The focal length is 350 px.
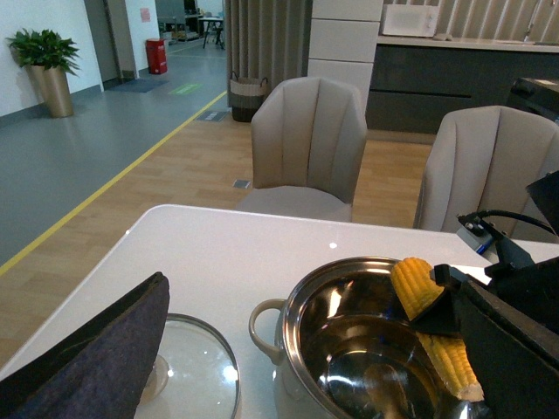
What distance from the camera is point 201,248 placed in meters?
0.708

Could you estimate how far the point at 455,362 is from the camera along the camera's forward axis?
274 millimetres

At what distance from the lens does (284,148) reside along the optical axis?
58.99 inches

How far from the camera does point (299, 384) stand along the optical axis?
0.307 metres

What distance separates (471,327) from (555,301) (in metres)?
0.187

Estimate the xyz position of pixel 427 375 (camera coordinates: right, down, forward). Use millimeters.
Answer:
(175, 189, 406)

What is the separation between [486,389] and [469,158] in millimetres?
1156

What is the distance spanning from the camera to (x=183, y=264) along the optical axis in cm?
66.3

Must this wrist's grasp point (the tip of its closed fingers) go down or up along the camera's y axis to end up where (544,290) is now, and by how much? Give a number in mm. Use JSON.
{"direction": "down", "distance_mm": 29}

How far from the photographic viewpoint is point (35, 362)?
0.066m

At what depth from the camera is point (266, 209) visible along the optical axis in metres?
1.398

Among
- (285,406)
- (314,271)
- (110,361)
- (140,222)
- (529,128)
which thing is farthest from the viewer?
(529,128)

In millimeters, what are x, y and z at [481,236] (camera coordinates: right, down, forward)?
(183, 20, 312)

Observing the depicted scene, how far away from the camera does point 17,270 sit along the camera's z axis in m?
1.712

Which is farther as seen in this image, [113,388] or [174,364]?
[174,364]

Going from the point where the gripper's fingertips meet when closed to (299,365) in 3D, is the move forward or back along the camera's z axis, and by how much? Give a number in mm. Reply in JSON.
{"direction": "forward", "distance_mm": 217}

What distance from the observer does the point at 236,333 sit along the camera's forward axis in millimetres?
518

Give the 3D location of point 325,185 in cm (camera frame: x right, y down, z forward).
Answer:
(20.4, -12.7, 152.6)

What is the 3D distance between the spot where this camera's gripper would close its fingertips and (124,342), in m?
0.050

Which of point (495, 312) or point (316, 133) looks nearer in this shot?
point (495, 312)

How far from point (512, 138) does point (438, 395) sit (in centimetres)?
95.8

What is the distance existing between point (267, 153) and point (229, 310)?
1.014 metres

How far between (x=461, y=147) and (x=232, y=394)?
1000mm

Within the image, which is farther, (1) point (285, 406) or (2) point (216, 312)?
(2) point (216, 312)

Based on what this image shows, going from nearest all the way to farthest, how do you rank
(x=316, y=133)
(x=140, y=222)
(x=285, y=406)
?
1. (x=285, y=406)
2. (x=140, y=222)
3. (x=316, y=133)

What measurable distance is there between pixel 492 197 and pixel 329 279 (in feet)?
3.114

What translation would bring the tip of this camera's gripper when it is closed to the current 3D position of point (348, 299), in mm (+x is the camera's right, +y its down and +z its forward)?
(78, 86, 337)
